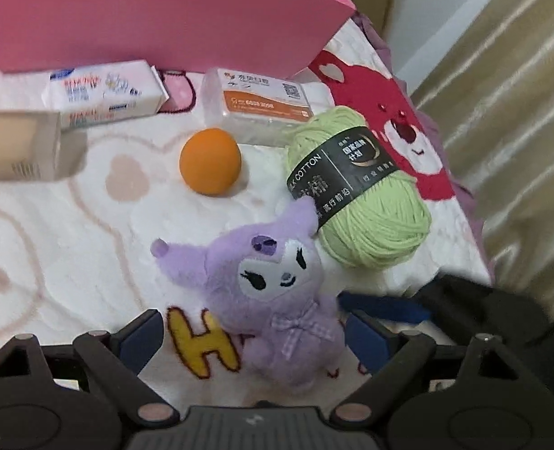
The segment joining the green yarn ball @ (366, 196) and the orange label @ (262, 101) has a length of 106 millimetres.
The segment joining the orange ball @ (211, 160) and the open pink box @ (158, 11) has a length of 110 millimetres.
The segment joining the purple plush toy @ (275, 305) and pixel (59, 126) has a length of 158 millimetres.
The segment joining the white tissue pack @ (104, 92) and the foundation bottle @ (0, 147) has a length of 79 millimetres.
